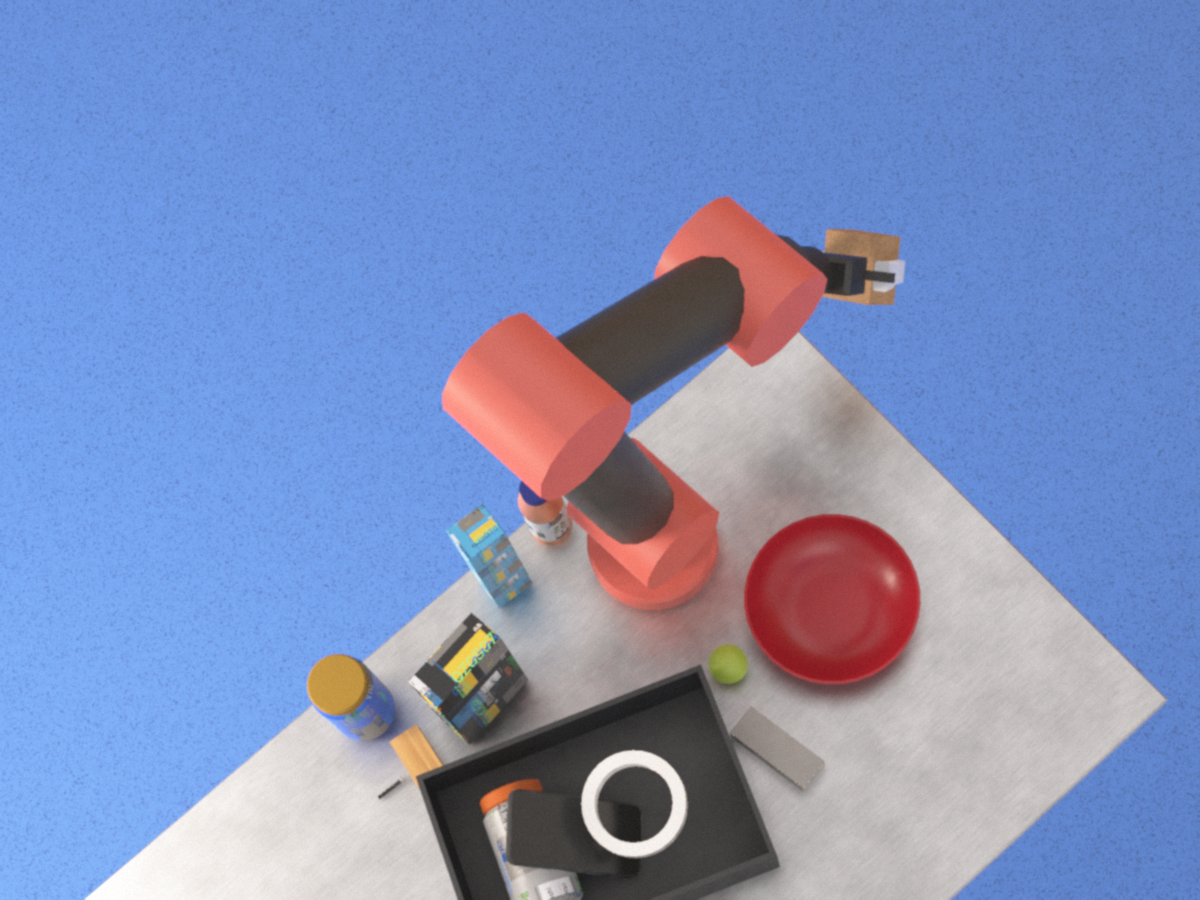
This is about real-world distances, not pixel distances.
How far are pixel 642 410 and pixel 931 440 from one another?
16.20 inches

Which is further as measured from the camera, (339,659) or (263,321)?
(263,321)

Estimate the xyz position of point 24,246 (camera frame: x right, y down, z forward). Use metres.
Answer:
(-0.878, -0.311, 3.309)

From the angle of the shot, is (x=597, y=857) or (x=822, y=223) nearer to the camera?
(x=597, y=857)

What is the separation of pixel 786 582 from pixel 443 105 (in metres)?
1.348

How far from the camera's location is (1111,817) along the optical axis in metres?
2.848

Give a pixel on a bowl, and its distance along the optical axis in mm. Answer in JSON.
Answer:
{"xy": [832, 599], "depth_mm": 2201}

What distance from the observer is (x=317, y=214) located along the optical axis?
3.269 m

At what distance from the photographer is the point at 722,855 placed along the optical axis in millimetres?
2132

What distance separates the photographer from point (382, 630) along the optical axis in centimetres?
304.6

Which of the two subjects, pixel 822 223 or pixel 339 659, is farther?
pixel 822 223

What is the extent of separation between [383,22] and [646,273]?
601 mm

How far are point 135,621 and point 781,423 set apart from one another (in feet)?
3.986

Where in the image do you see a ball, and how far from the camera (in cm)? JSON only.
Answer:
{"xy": [728, 663], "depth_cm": 215.6}

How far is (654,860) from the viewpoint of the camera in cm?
213.8

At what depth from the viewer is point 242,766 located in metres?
2.220

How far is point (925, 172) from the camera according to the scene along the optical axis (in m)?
3.175

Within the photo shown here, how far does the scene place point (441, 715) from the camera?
82.73 inches

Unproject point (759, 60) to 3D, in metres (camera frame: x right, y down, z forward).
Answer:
(0.240, -0.586, 3.266)
